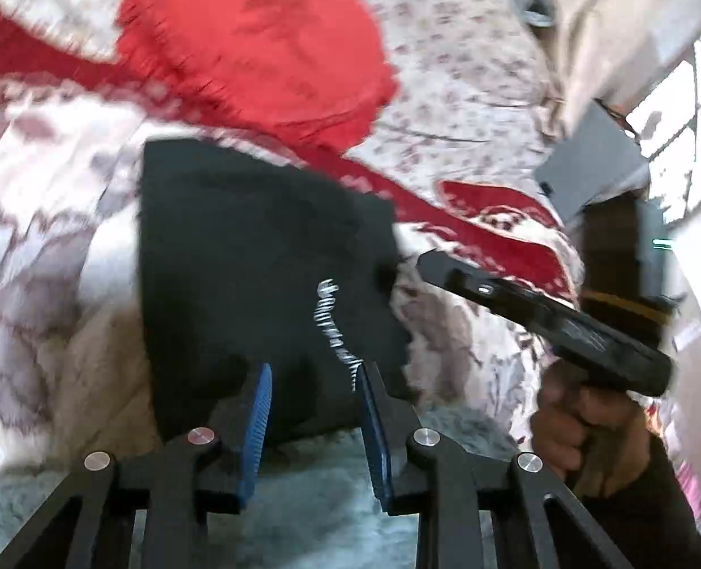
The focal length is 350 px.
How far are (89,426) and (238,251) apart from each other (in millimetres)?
127

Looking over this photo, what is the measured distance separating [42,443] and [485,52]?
0.98 meters

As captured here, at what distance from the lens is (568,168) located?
109.7 cm

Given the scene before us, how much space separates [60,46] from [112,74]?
0.364 feet

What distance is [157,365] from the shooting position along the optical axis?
155mm

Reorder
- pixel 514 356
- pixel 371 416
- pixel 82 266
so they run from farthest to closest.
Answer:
pixel 514 356
pixel 82 266
pixel 371 416

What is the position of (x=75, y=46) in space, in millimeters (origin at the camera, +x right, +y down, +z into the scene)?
(-328, -303, 251)

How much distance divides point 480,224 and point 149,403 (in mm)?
735

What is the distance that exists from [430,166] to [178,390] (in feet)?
2.38

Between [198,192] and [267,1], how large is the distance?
327 millimetres

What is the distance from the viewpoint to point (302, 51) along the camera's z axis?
0.37 metres

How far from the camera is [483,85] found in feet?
2.43

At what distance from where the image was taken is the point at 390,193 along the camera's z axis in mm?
465

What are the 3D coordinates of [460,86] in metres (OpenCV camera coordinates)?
(0.280, -0.481, 0.726)

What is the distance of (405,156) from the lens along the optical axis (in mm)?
702

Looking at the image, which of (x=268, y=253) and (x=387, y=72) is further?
(x=387, y=72)

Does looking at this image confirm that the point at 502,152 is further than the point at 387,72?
Yes

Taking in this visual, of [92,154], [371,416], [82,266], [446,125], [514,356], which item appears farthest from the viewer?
[446,125]

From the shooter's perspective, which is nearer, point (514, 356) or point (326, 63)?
point (326, 63)

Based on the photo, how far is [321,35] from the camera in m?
0.38

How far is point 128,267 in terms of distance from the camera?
0.562ft

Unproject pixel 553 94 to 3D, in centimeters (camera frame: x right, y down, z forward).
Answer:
(62.3, -56.0, 80.0)

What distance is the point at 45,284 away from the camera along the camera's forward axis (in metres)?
0.13
